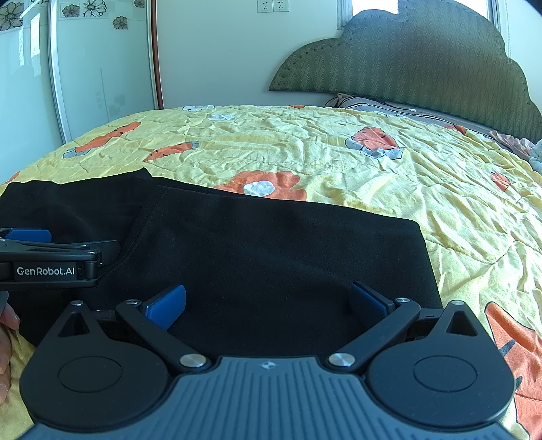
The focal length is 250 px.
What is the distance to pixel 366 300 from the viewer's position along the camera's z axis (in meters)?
0.108

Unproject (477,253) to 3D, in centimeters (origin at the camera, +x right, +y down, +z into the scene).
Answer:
(18.6, 2.3, 16.7)

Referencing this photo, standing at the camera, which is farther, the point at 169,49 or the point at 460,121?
the point at 169,49

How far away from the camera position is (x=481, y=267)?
152 mm

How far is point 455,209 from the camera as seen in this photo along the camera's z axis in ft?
0.729

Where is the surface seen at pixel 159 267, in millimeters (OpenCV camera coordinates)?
(-69, 26, 148)

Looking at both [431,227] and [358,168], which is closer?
[431,227]

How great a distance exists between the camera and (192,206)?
0.197m

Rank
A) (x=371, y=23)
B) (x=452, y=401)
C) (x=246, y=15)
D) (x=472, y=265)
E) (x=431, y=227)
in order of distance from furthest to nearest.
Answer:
(x=246, y=15)
(x=371, y=23)
(x=431, y=227)
(x=472, y=265)
(x=452, y=401)

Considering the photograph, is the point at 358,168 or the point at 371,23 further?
the point at 371,23

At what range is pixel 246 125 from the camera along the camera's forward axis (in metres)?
0.476

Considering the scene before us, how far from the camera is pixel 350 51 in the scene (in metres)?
1.042

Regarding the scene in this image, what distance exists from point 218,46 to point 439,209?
4.808ft

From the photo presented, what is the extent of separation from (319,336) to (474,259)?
0.160m

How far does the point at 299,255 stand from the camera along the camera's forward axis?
16.3 cm

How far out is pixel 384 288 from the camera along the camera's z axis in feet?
0.453

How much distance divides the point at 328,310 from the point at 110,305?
4.96 inches

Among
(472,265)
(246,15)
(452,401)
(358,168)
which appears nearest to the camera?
(452,401)

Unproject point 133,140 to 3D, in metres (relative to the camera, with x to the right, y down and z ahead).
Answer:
(-0.264, -0.170, 0.428)

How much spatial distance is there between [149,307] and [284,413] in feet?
0.233

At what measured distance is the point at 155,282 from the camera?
0.452 ft

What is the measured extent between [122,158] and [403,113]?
105.3 cm

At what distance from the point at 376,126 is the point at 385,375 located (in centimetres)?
56.7
